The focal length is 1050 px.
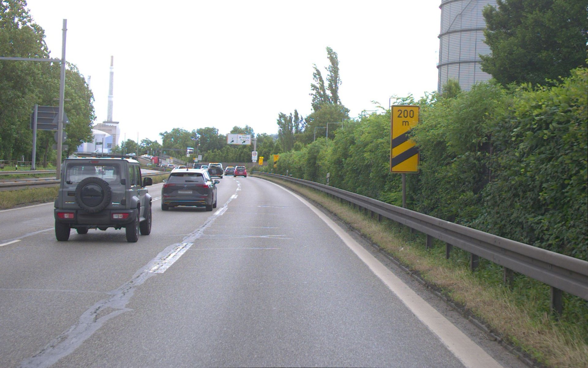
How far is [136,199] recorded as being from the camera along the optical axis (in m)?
20.2

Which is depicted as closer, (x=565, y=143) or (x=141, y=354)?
(x=141, y=354)

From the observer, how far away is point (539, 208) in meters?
13.5

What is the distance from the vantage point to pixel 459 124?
696 inches

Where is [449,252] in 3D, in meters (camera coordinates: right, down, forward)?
(2.43, 1.10, 16.23)

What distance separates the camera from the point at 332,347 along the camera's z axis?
29.9ft

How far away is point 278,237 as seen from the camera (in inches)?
904

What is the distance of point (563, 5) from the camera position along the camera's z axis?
2828 centimetres

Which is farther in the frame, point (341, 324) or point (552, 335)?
point (341, 324)

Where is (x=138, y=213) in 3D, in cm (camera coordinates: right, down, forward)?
(-295, 63, 2020)

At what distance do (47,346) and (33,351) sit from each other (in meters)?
0.28

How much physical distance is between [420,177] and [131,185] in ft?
23.0

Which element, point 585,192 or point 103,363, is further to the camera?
point 585,192

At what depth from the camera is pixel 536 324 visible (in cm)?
947

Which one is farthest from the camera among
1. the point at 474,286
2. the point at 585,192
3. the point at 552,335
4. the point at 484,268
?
the point at 484,268

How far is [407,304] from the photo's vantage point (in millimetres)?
12096

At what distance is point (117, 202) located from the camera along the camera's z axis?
65.5 feet

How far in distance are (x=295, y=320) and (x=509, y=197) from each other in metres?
5.52

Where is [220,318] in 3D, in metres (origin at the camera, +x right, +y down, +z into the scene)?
(-0.73, 1.41, 10.78)

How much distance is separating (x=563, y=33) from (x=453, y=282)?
17.7 m

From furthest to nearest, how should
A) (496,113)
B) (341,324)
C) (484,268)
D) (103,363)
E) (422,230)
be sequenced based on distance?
(422,230)
(496,113)
(484,268)
(341,324)
(103,363)

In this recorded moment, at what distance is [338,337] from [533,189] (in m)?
5.38

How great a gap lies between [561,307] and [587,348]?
1482 mm
